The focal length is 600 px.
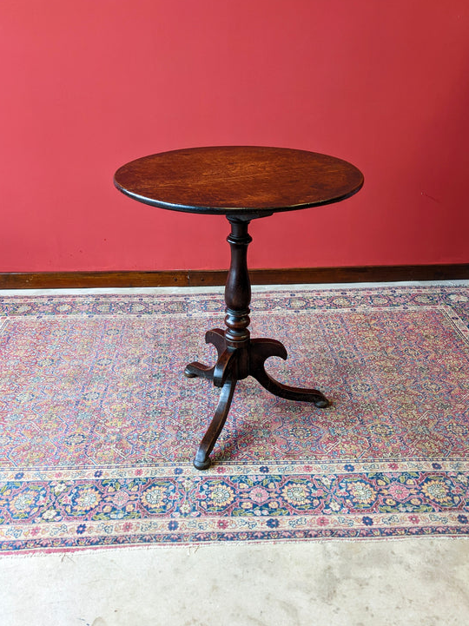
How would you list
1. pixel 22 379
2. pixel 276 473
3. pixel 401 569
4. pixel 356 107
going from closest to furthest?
pixel 401 569 → pixel 276 473 → pixel 22 379 → pixel 356 107

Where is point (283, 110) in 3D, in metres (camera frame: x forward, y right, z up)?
(3.11, 0.26, 1.05)

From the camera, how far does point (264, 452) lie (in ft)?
7.02

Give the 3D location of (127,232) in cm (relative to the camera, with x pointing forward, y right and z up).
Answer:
(333, -59, 45)

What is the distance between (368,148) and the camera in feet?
10.5

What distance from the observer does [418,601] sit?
5.22 feet

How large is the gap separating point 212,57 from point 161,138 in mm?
475

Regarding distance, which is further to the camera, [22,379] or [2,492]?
[22,379]

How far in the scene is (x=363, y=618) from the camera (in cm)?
155

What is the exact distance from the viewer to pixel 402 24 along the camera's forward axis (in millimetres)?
2982

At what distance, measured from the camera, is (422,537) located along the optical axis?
70.1 inches

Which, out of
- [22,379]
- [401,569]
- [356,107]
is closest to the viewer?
[401,569]

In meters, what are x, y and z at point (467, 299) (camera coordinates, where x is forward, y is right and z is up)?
(3.28, 1.28, 0.08)

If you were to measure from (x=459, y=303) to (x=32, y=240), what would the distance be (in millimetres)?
2371

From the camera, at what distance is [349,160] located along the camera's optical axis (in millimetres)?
3227

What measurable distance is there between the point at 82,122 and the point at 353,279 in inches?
67.5

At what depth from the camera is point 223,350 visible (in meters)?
2.36

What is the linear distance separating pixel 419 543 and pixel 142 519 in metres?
0.84

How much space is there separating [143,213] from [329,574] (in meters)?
2.20

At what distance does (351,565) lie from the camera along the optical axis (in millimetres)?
1695

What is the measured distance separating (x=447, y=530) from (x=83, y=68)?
2.64 metres

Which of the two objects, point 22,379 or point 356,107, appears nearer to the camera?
point 22,379

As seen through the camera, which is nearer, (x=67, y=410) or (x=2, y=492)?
(x=2, y=492)
